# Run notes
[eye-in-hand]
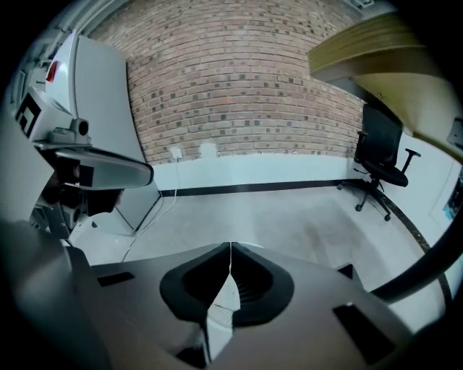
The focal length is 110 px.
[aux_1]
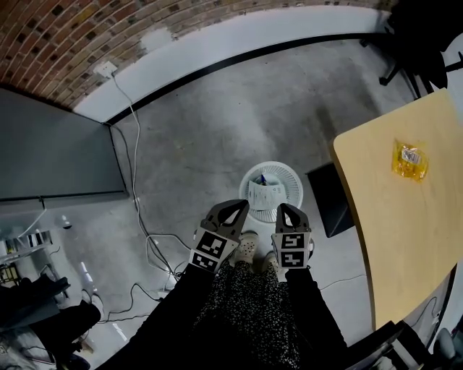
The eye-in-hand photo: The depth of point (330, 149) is 854 millimetres.
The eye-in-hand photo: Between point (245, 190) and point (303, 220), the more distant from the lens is point (245, 190).
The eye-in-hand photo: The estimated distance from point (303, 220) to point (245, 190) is 576 millimetres.
